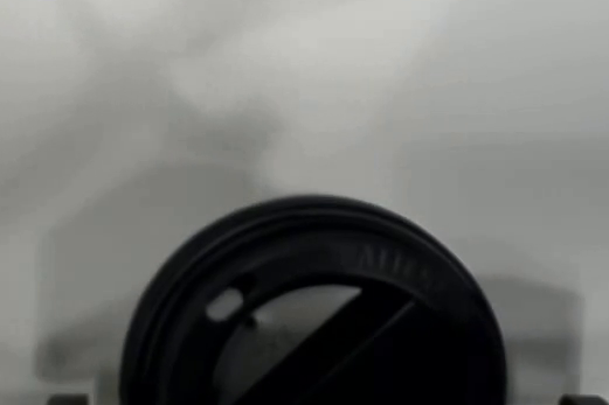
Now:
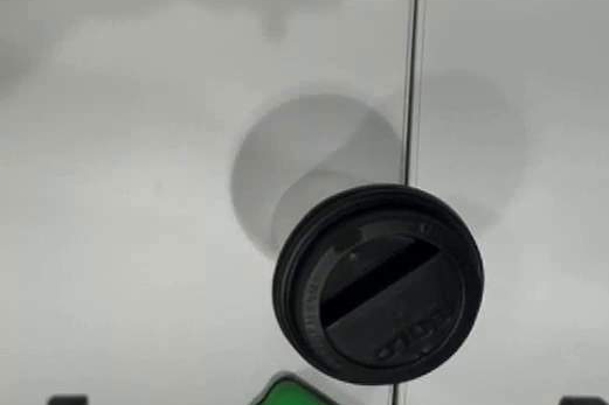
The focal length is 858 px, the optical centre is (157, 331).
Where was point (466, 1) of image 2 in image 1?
out of view
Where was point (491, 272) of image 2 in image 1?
out of view
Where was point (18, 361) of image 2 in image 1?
out of view
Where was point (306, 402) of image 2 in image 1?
out of view
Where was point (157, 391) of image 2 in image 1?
out of view
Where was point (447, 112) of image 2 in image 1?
out of view
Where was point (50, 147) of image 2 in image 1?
out of view
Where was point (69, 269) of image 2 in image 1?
out of view
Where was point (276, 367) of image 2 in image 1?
out of view
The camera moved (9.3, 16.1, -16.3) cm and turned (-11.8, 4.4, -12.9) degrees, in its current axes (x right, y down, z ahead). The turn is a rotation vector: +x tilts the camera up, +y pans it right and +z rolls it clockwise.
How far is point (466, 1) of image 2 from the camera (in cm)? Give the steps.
Match in image 1: out of view, so can't triangulate
Depth by eye ≈ 37.4 cm
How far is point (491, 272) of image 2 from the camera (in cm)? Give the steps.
Match in image 1: out of view, so can't triangulate
Depth by eye ≈ 42.3 cm
